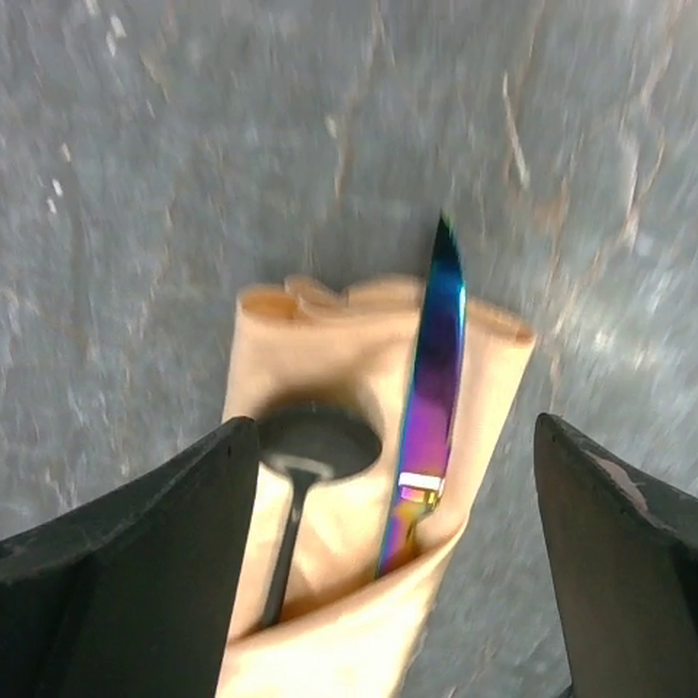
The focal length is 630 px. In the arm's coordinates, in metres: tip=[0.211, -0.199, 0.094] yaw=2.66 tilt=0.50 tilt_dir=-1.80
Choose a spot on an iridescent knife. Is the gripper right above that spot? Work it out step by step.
Iridescent knife: pixel (432, 371)
Where the gripper would land: (423, 322)
Gap right in the image: about 0.003 m
Gap up in the image: about -0.019 m
Image right, in the arm's axes = (cos(yaw), sin(yaw)) = (cos(2.66), sin(2.66)) = (-0.886, 0.463)
Image up, in the arm's axes = (-sin(yaw), cos(yaw)) = (-0.463, -0.886)
Move = gap right * image right + gap up * image up = 0.003 * (-0.886, 0.463) + (-0.019) * (-0.463, -0.886) = (0.006, 0.018) m
New position = tip + move = (0.211, -0.199) + (0.006, 0.018) = (0.217, -0.181) m
Length of the move = sqrt(0.006^2 + 0.018^2) = 0.019 m
Lined up (within 0.02 m)? 0.019 < 0.02, so yes
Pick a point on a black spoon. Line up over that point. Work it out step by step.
Black spoon: pixel (313, 444)
Where the gripper would land: (423, 322)
Gap right in the image: about -0.039 m
Gap up in the image: about -0.045 m
Image right, in the arm's axes = (cos(yaw), sin(yaw)) = (cos(2.66), sin(2.66)) = (-0.886, 0.463)
Image up, in the arm's axes = (-sin(yaw), cos(yaw)) = (-0.463, -0.886)
Move = gap right * image right + gap up * image up = -0.039 * (-0.886, 0.463) + (-0.045) * (-0.463, -0.886) = (0.055, 0.022) m
New position = tip + move = (0.211, -0.199) + (0.055, 0.022) = (0.266, -0.177) m
Length of the move = sqrt(0.055^2 + 0.022^2) = 0.059 m
Lined up already (within 0.02 m)? 0.059 >= 0.02, so no
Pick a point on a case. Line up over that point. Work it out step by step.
Case: pixel (349, 342)
Where the gripper would land: (423, 322)
Gap right in the image: about -0.024 m
Gap up in the image: about -0.006 m
Image right, in the arm's axes = (cos(yaw), sin(yaw)) = (cos(2.66), sin(2.66)) = (-0.886, 0.463)
Image up, in the arm's axes = (-sin(yaw), cos(yaw)) = (-0.463, -0.886)
Move = gap right * image right + gap up * image up = -0.024 * (-0.886, 0.463) + (-0.006) * (-0.463, -0.886) = (0.024, -0.006) m
New position = tip + move = (0.211, -0.199) + (0.024, -0.006) = (0.235, -0.205) m
Length of the move = sqrt(0.024^2 + (-0.006)^2) = 0.025 m
Lined up already (within 0.02 m)? 0.025 >= 0.02, so no
